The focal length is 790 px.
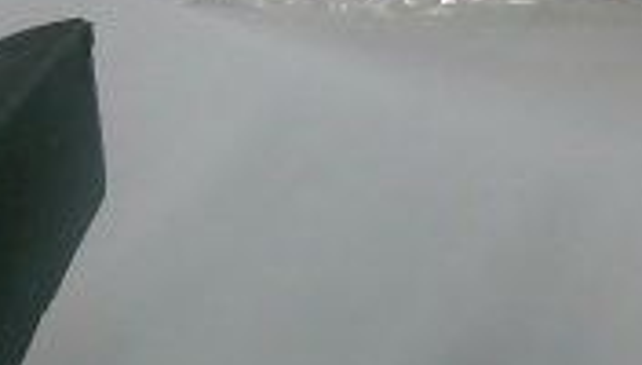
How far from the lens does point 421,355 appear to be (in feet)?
0.508

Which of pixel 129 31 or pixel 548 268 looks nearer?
pixel 548 268

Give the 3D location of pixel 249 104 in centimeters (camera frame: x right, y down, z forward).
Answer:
(-1.8, -2.0, 20.0)

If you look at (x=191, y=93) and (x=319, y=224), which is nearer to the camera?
(x=319, y=224)

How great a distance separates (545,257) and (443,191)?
0.027m

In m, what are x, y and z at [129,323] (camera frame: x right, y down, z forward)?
(-0.038, 0.028, 0.164)

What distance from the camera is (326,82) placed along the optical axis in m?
0.203

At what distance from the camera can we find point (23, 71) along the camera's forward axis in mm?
86

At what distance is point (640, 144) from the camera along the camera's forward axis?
18.3 cm

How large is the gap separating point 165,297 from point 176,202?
0.025m

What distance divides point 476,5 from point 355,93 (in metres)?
0.047

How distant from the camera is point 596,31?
0.207 meters

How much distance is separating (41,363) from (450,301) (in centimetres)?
8.1

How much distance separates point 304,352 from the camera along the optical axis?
157 mm

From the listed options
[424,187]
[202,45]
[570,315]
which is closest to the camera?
[570,315]

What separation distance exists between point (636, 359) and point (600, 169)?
4.6 cm

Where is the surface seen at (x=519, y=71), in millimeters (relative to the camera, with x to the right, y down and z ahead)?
(51, -29, 200)

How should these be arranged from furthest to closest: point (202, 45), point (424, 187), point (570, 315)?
point (202, 45) > point (424, 187) > point (570, 315)

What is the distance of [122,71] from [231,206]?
0.058m

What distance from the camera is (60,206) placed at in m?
0.091

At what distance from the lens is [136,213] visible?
7.15 inches

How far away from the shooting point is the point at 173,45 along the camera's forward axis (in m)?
0.217
